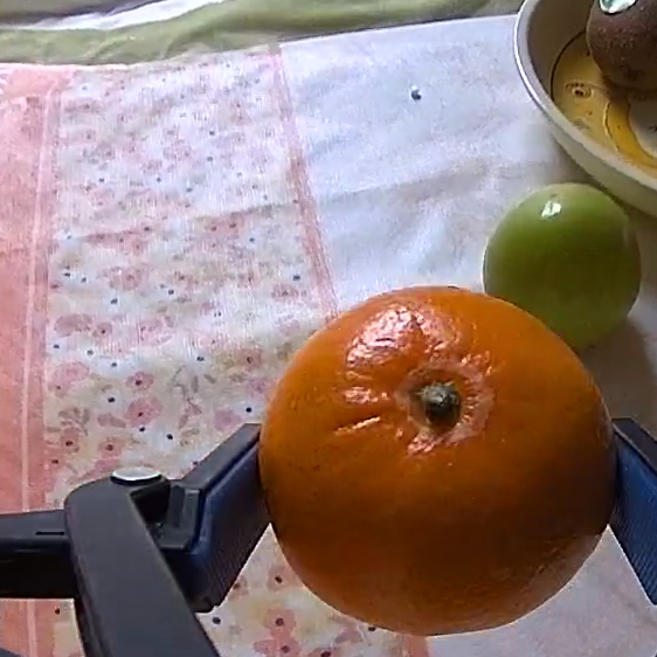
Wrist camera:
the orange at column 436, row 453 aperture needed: 2.0 in
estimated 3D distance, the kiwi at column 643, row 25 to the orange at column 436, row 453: 11.5 in
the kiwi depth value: 14.3 in
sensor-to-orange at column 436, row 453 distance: 4.5 in
